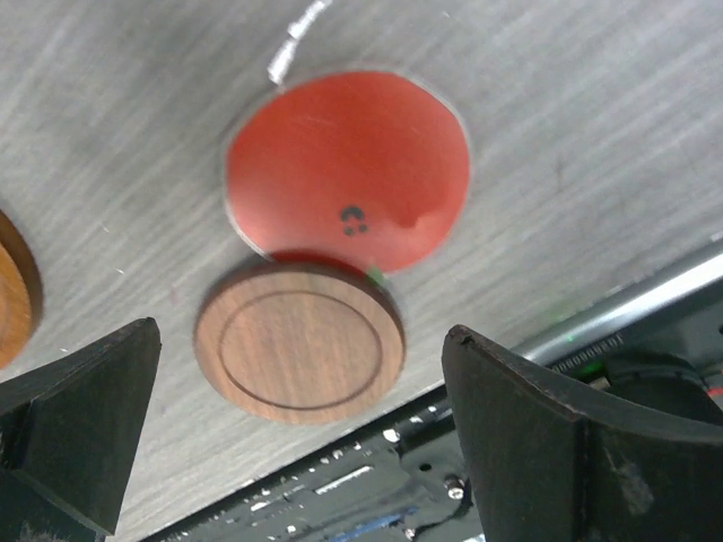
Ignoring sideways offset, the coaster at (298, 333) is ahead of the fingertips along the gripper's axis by 3 cm.
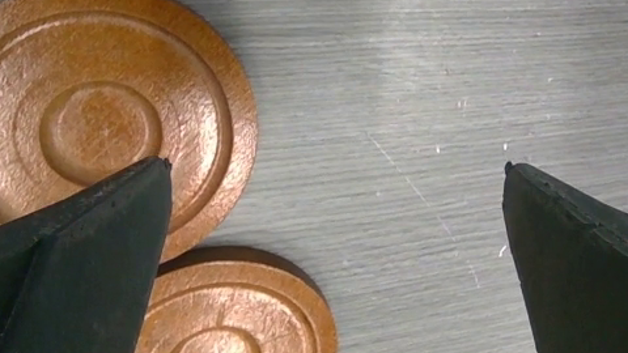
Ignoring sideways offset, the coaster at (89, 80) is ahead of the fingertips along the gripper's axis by 5 cm.
